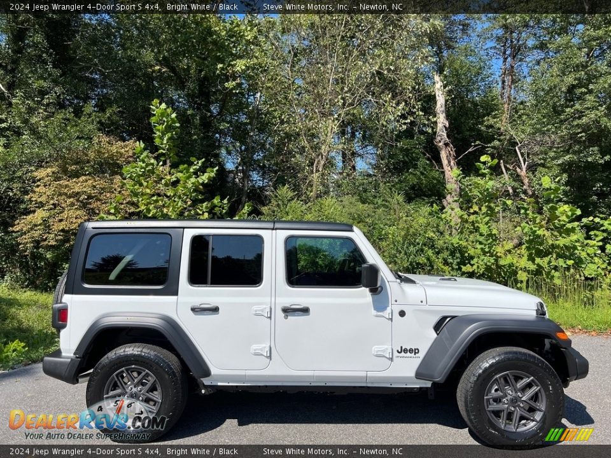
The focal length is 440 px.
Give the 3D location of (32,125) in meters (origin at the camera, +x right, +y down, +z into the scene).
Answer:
(-7.73, -2.93, 12.38)

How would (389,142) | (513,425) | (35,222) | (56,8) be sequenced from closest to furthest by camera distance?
(513,425)
(35,222)
(56,8)
(389,142)

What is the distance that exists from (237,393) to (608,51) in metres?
16.1

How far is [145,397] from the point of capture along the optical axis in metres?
3.51

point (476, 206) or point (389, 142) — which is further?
point (389, 142)

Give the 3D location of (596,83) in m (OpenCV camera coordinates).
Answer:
(9.18, -4.60, 13.77)

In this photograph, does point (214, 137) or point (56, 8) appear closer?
point (56, 8)

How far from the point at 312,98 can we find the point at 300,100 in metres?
0.48

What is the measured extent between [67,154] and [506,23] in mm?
18624

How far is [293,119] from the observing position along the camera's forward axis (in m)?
15.3

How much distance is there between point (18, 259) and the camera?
12.7 meters

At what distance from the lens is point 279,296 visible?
3.62 metres

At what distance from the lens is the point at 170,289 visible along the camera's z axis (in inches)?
143

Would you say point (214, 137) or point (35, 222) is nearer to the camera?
point (35, 222)

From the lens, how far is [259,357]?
11.7ft

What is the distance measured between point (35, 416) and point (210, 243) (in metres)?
2.27

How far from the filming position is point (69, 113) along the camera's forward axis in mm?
13109

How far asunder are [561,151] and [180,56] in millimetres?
14633

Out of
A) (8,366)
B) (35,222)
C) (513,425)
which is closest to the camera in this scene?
(513,425)

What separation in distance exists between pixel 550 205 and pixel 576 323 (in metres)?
2.03

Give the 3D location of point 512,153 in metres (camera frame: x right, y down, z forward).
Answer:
(9.27, -3.37, 19.55)

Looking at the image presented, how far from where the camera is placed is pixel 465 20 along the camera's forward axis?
69.9 feet

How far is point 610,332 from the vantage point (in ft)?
22.1
